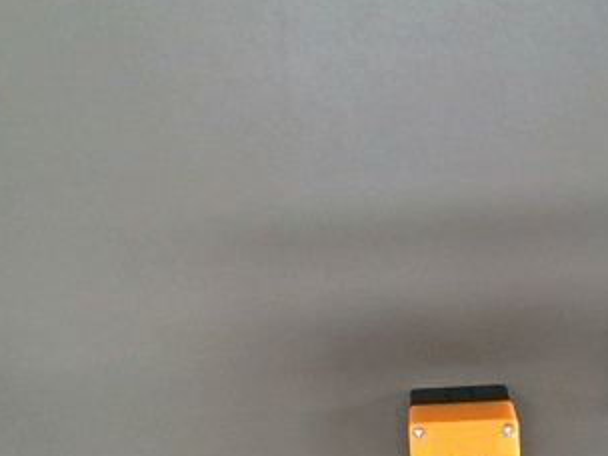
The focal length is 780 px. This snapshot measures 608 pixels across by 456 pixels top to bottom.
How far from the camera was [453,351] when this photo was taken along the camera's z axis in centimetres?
55.8

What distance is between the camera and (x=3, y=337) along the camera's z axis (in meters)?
0.605

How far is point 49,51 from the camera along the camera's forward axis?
0.560 meters

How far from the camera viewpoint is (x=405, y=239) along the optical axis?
548mm

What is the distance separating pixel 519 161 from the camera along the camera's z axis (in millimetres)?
527

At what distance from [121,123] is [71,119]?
0.120 ft

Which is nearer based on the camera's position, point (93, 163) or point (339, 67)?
point (339, 67)

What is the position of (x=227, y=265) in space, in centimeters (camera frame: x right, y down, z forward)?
(-5.5, 2.7, 57.0)

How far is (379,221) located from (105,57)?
8.85 inches

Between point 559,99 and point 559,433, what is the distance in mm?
244

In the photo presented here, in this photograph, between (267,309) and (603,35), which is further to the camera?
(267,309)

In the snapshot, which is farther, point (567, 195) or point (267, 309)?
point (267, 309)

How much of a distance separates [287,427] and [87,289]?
0.593ft

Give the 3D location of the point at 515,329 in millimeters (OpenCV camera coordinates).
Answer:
(152, 73, 549)

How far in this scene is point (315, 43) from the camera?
533mm

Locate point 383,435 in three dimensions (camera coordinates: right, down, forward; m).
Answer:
(0.060, 0.154, 0.577)

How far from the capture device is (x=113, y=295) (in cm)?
58.7

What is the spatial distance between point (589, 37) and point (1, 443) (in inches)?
20.93

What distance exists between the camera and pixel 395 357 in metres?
0.565

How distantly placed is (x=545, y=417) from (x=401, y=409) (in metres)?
0.106

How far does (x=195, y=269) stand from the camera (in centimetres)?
57.4
